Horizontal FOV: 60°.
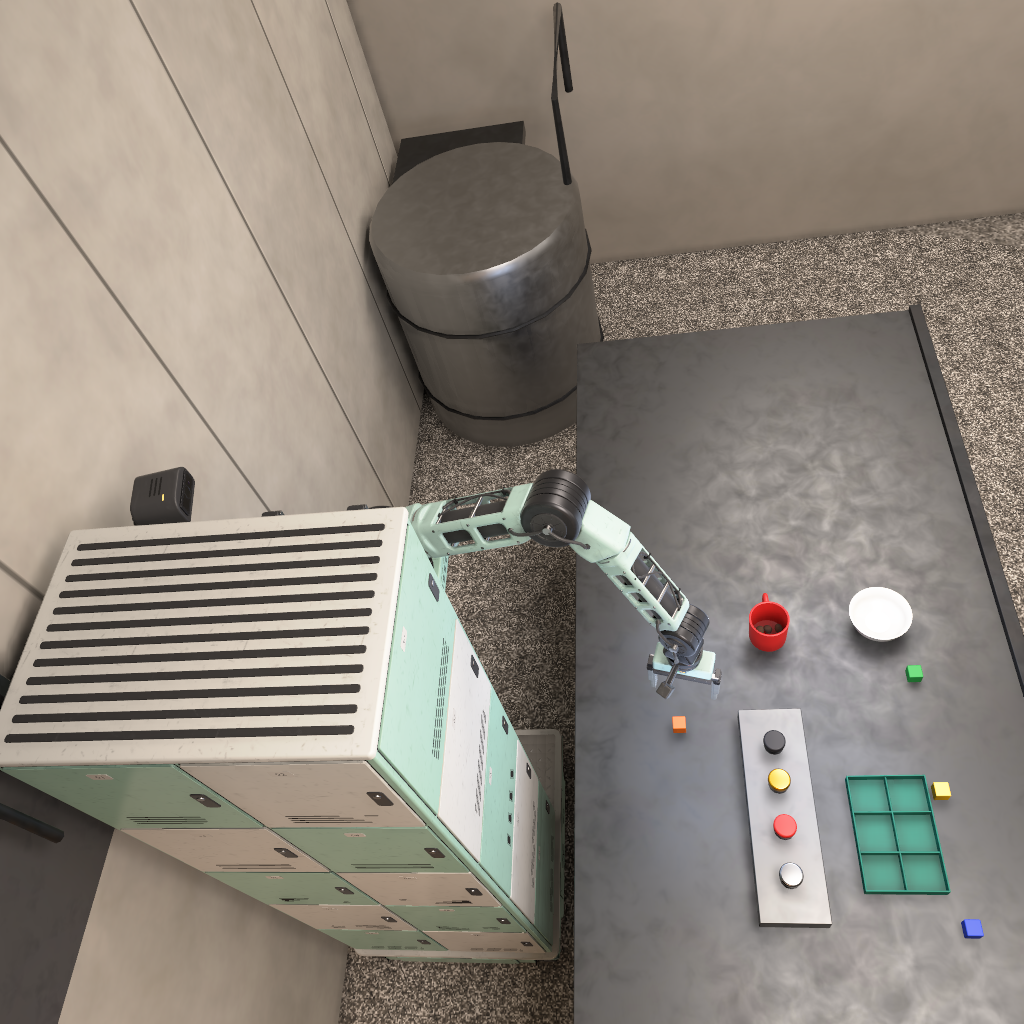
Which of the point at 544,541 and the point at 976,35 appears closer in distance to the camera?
the point at 544,541

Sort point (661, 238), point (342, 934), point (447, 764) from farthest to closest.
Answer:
point (661, 238) → point (342, 934) → point (447, 764)

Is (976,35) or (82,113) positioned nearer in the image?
(82,113)

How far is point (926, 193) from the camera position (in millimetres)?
3733

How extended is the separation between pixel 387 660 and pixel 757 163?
3.191 metres

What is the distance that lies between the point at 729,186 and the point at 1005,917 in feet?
9.849

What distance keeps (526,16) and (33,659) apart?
288.1cm

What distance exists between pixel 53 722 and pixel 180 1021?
0.907m

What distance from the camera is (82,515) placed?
61.87 inches

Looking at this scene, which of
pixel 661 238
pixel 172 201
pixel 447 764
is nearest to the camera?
pixel 447 764

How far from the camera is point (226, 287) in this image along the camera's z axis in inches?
84.83

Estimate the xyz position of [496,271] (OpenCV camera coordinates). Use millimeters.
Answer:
(-50, -783, 2884)

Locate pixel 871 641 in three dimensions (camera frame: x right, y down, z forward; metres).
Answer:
(0.797, 0.287, 1.964)

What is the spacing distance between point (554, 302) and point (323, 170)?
87.2cm

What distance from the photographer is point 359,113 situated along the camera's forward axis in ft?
10.660

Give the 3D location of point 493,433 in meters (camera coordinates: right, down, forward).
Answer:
(-0.074, -0.313, 3.533)

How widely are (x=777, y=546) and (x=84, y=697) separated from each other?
60.86 inches

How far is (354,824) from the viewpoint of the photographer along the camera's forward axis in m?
1.362

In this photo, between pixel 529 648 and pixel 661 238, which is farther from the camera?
pixel 661 238

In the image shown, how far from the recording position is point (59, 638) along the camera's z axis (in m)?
1.291

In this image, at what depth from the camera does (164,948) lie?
1.722m

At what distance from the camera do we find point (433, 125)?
11.739 ft

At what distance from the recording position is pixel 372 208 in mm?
3323
